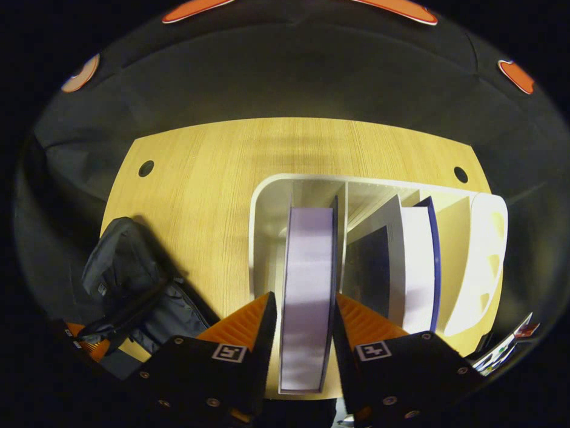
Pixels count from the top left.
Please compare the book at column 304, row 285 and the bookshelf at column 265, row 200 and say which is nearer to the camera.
the book
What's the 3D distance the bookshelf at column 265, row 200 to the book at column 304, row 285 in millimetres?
101 millimeters
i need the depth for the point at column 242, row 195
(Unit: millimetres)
375 millimeters
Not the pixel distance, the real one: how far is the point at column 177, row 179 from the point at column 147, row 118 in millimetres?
233 millimeters
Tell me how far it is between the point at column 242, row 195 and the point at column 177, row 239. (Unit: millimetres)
172 millimeters
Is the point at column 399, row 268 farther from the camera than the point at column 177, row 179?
no
